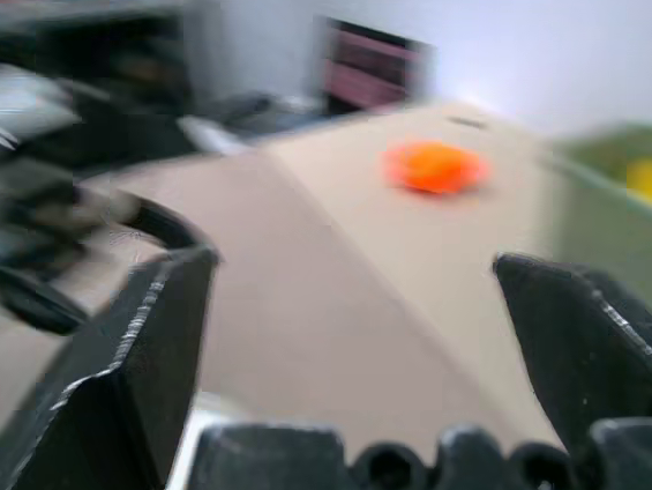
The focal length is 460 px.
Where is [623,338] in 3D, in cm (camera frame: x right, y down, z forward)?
(4.2, 1.3, 6.5)

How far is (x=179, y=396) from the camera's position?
0.247ft

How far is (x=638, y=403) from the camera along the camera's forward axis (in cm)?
6.2

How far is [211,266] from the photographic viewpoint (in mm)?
101

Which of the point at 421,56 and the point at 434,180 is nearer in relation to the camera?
the point at 434,180

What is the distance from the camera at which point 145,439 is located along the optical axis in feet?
0.21

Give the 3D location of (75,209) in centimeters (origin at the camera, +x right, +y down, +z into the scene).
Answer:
(-12.7, -1.8, 23.2)

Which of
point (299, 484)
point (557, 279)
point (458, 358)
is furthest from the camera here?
point (458, 358)

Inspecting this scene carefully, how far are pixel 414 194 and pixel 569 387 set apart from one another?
1.789 feet

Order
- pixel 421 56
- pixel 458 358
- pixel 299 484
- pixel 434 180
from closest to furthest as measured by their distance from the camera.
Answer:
pixel 299 484, pixel 458 358, pixel 434 180, pixel 421 56

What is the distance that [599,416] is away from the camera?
0.07m

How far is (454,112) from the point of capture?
830mm

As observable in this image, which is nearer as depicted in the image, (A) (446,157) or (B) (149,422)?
(B) (149,422)

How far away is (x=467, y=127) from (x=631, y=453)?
0.79 meters

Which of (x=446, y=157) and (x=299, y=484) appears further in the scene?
(x=446, y=157)

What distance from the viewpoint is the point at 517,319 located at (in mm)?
95

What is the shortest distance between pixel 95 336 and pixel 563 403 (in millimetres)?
75

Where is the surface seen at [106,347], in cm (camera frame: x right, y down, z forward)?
(-3.0, 1.4, 6.2)

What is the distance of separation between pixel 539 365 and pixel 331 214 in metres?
0.50

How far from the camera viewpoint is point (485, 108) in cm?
81.4

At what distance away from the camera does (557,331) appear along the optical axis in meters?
0.08

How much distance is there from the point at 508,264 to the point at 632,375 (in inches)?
1.49
